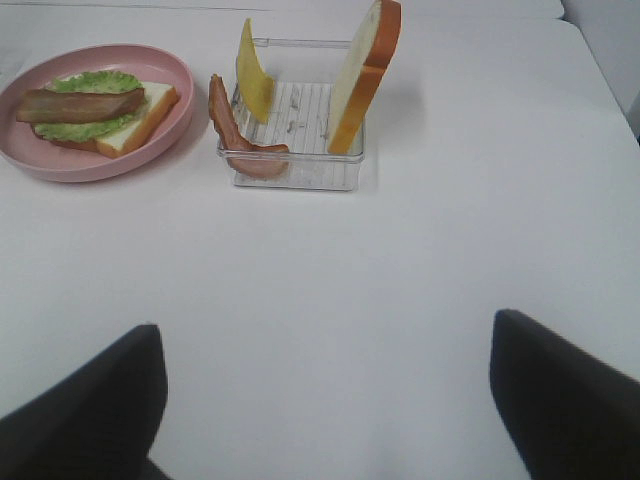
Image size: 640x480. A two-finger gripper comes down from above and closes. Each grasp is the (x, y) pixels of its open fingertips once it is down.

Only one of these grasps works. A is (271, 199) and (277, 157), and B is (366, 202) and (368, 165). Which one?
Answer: A

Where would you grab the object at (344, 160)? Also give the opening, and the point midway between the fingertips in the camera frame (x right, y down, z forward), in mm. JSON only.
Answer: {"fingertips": [[189, 126], [245, 117]], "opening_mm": 49, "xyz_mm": [-90, -88, 441]}

